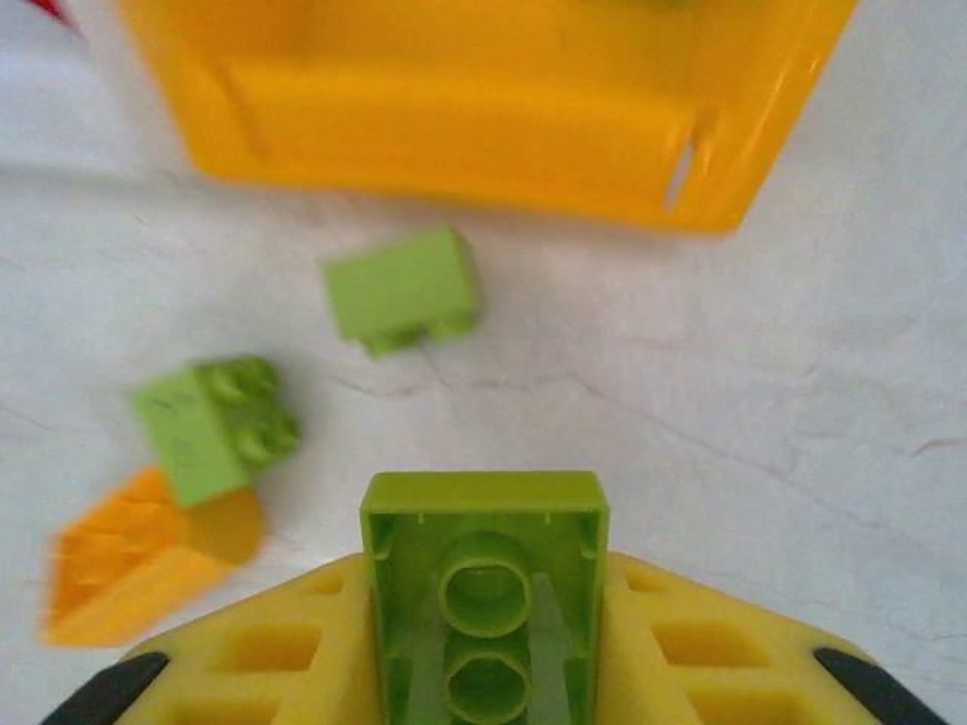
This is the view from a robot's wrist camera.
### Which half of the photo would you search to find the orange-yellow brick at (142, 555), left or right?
Left.

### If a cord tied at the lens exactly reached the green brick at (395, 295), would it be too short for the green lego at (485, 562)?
No.

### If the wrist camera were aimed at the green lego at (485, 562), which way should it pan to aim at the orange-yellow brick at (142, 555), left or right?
Left.

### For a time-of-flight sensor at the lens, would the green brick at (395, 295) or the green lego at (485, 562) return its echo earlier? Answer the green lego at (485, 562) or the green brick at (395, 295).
The green lego.

